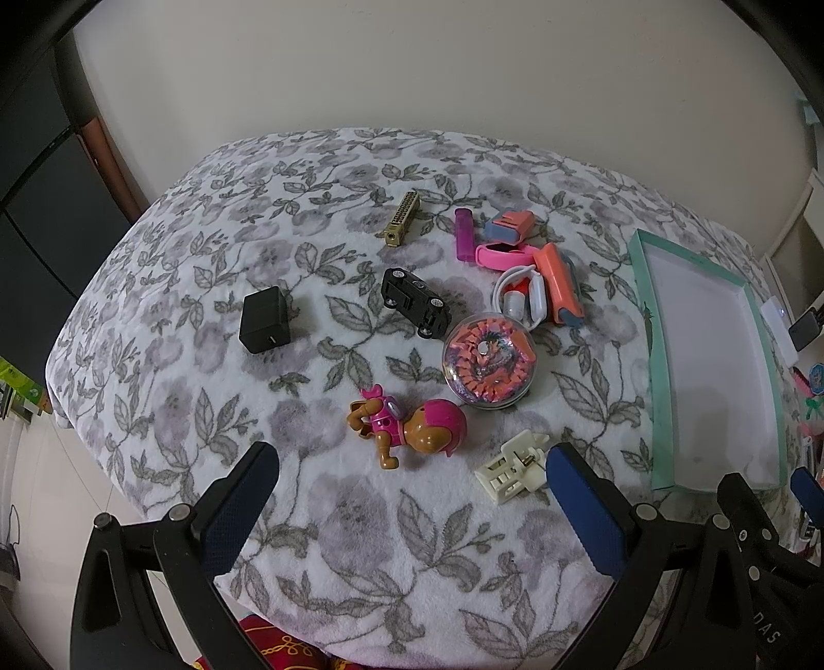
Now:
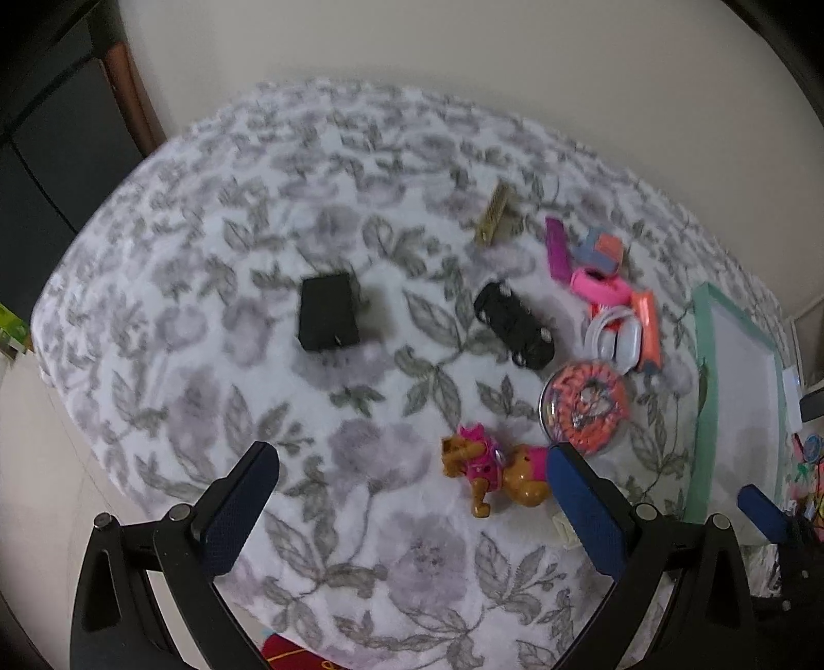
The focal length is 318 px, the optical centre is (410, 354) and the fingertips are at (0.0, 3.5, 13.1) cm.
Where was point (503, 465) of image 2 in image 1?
[400, 416]
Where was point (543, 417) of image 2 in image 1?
[446, 376]
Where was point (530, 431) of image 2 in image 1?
[440, 393]
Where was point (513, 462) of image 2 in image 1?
[412, 415]
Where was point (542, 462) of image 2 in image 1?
[440, 411]
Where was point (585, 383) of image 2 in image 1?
[481, 337]
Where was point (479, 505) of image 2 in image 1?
[385, 457]
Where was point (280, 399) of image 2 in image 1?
[234, 393]
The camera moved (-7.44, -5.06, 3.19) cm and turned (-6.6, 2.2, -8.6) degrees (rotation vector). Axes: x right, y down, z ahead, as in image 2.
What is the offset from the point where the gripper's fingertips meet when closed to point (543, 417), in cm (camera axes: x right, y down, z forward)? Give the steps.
In image 1: (446, 376)
Lens distortion: too large to triangulate
Depth by eye ≈ 20.1 cm
Right of the camera ≈ 9.1 cm
Down from the camera ≈ 4.3 cm
From the fingertips = (right, down, depth) - fingertips = (9.1, 4.3, 20.1) - (0.0, 3.5, 13.1) = (9.1, 0.8, 7.0) cm
Between the fingers? no
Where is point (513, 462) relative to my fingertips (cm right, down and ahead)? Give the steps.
In image 1: (412, 415)
Lens distortion: too large to triangulate
Depth by eye ≈ 17.9 cm
Right of the camera ≈ 6.3 cm
Down from the camera ≈ 6.6 cm
From the fingertips = (right, down, depth) - fingertips = (6.3, 6.6, 17.9) - (0.0, 3.5, 13.1) = (6.3, 3.1, 4.8) cm
Between the fingers? no
